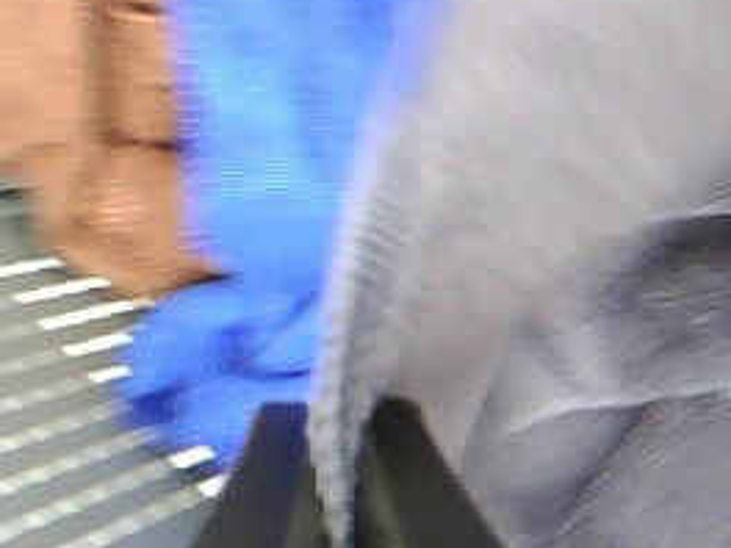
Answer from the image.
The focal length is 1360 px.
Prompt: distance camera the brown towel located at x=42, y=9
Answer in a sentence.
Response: From the viewpoint of this photo, the brown towel located at x=42, y=9 is 32.9 centimetres away.

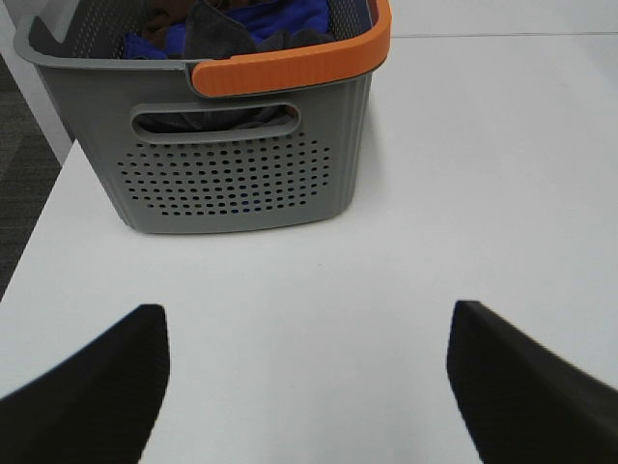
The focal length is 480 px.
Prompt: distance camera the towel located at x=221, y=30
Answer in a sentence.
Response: From the viewpoint of this photo, the towel located at x=221, y=30 is 44.3 centimetres away.

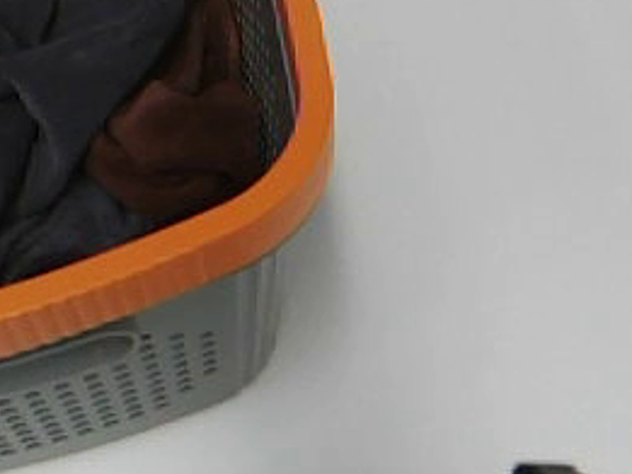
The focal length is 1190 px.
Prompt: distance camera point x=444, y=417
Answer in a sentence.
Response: From the viewpoint of this photo, point x=444, y=417 is 49.7 centimetres away.

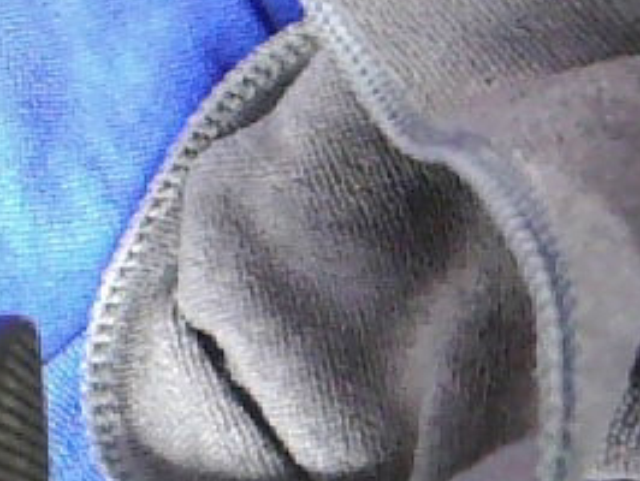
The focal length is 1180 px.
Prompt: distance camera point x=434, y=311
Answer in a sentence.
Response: From the viewpoint of this photo, point x=434, y=311 is 19.9 centimetres away.

